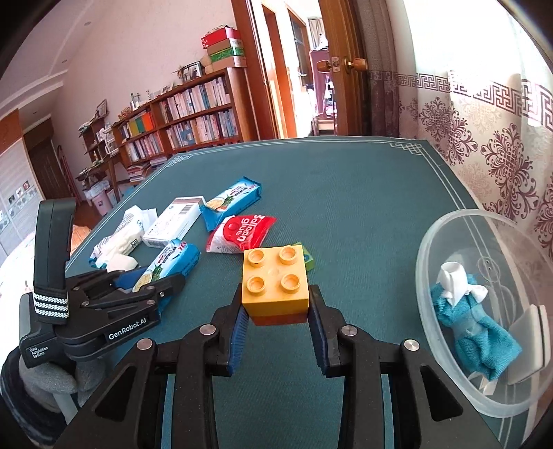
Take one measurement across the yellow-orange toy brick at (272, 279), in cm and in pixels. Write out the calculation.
Real size ≈ 4.3 cm
Edges: (270, 247), (277, 325)
Size in the image = √((277 − 270)² + (325 − 247)²) = 78 px
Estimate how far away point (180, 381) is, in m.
0.049
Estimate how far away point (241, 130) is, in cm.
129.0
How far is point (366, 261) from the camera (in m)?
0.200
